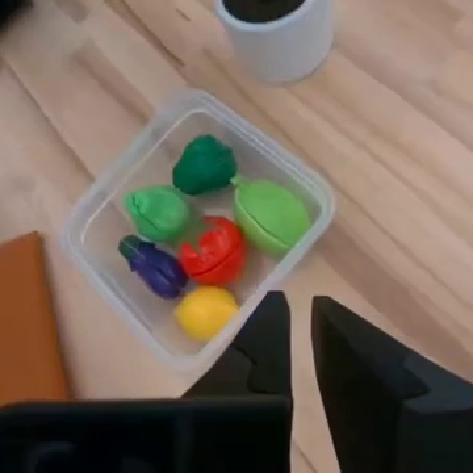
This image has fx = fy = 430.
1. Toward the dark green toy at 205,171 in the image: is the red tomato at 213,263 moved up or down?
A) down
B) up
B)
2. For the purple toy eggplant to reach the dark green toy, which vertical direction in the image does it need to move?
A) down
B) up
B)
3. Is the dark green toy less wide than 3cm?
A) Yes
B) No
B)
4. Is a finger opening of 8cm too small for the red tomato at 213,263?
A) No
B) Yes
A)
